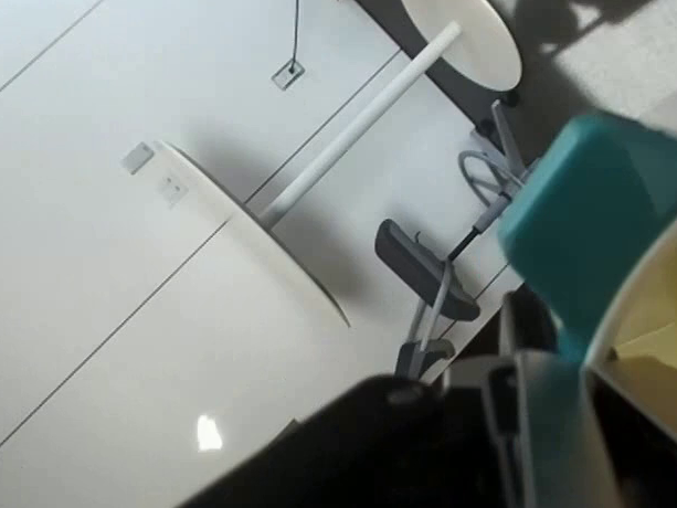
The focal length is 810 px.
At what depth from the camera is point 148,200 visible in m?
3.21

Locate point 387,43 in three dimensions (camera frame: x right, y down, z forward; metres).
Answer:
(0.210, -0.898, 3.428)

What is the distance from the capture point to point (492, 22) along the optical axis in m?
2.69

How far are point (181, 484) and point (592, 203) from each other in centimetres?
321.6

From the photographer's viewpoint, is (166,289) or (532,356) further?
(166,289)

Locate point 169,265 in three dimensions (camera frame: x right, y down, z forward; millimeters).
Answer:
(-650, 44, 3201)

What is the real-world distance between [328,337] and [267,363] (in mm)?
259

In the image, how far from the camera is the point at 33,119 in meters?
3.17

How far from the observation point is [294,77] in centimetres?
334.8

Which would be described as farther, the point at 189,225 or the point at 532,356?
the point at 189,225

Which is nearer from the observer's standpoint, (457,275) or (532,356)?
(532,356)

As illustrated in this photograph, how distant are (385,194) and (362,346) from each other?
2.065ft

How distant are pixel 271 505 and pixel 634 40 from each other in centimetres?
233.5

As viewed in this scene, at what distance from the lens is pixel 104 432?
3.12 meters

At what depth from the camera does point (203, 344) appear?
10.461 feet

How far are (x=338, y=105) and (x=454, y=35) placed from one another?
63.2 centimetres

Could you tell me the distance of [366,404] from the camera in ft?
0.37

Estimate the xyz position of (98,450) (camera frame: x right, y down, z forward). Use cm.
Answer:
(-88.8, 73.1, 311.7)

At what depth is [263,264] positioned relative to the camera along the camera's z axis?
324.5cm

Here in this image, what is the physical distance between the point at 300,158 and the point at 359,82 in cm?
42.6

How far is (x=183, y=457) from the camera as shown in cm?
315.4
